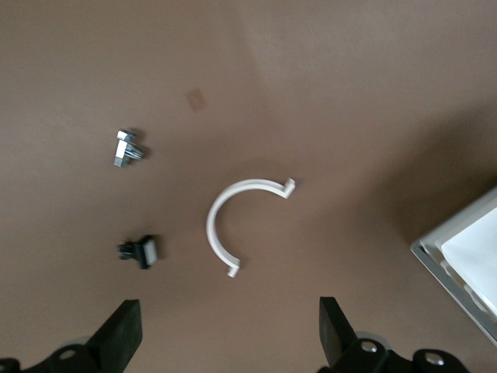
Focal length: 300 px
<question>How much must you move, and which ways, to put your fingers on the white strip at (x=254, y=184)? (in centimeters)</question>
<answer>right 1.5cm, up 4.3cm, forward 31.6cm</answer>
